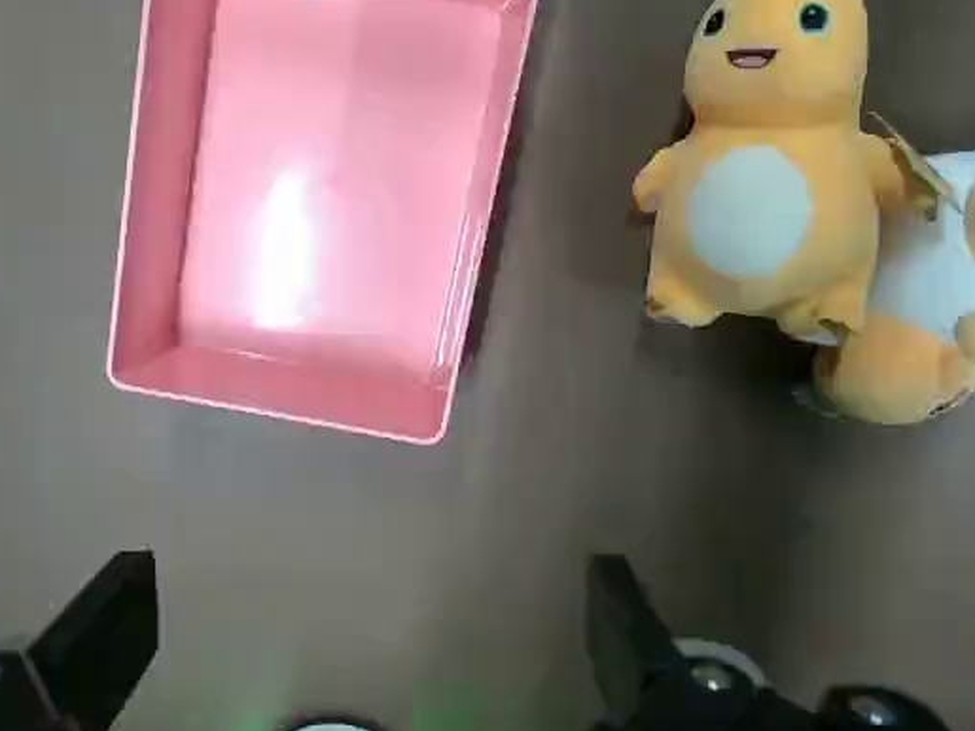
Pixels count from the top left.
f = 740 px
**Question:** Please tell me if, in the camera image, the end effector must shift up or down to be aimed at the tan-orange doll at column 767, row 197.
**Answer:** To be aimed dead at the tan-orange doll at column 767, row 197, I should move in my camera view up.

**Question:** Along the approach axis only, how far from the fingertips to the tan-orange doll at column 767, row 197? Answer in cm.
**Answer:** The approach-axis offset between the TCP and the tan-orange doll at column 767, row 197 is 32 centimeters.

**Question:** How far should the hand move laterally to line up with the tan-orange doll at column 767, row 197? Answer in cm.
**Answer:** The lateral shift required before the jaws line up with the tan-orange doll at column 767, row 197 is 23 centimeters right.

